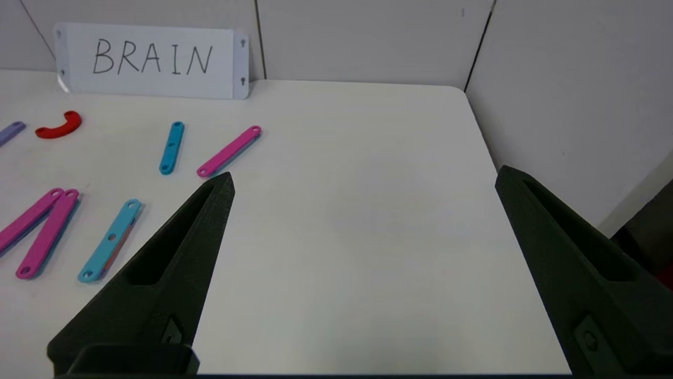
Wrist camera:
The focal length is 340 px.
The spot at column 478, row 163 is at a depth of 52.7 centimetres.
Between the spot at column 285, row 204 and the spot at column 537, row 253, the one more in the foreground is the spot at column 537, row 253.
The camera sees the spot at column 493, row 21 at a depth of 57.1 centimetres.
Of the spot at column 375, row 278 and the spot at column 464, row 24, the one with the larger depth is the spot at column 464, row 24.
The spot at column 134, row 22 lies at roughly 59.3 centimetres from the camera.
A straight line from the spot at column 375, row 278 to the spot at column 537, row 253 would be 30.2 centimetres long.
